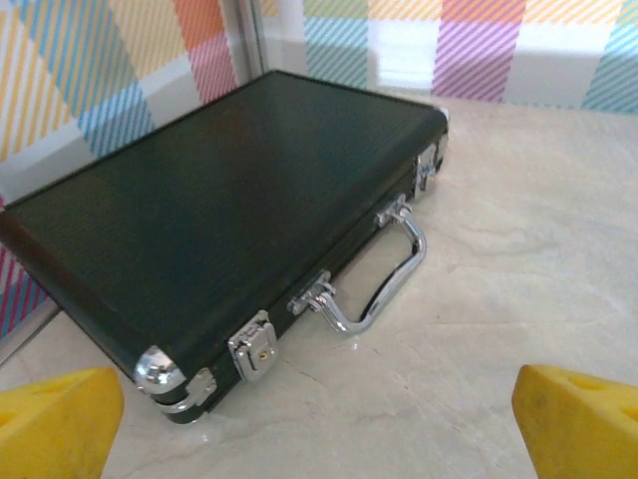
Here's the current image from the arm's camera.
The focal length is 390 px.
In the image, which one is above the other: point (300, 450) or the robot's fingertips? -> The robot's fingertips appear above point (300, 450) in the image.
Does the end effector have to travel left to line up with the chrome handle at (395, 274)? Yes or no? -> No
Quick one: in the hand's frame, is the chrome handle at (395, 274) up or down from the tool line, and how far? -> Go 6.6 cm down.
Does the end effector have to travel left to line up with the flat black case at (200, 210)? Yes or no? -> Yes
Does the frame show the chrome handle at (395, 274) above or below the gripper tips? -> The chrome handle at (395, 274) appears above the gripper tips in the frame.
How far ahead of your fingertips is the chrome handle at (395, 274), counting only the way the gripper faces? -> Something like 16.3 cm.
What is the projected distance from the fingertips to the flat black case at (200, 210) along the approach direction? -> Still 16.4 cm.
